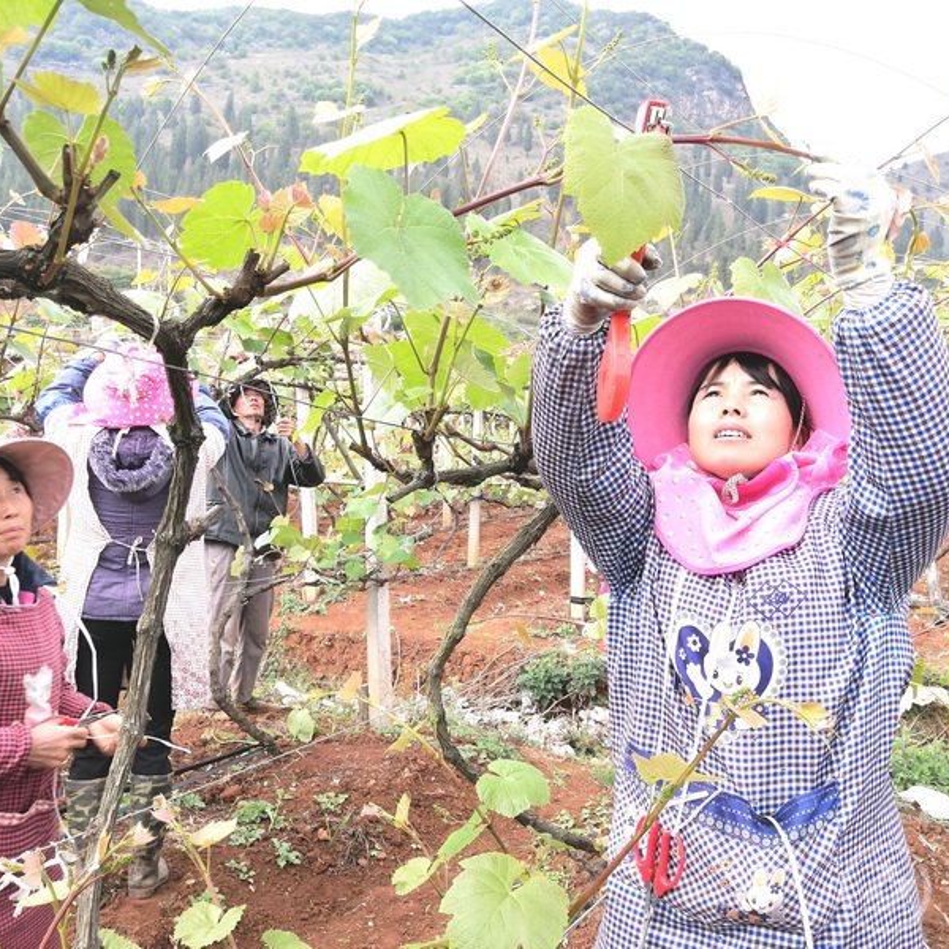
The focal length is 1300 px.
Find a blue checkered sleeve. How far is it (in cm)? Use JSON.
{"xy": [899, 442], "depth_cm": 176.6}
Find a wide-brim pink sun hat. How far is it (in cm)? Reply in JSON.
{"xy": [720, 339], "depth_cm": 201.2}
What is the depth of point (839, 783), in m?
1.858
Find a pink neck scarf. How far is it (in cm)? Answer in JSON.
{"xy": [747, 514], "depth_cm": 191.7}
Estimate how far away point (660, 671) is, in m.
1.961
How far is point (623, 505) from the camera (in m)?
1.973
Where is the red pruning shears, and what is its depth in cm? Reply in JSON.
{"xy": [620, 318], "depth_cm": 169.7}
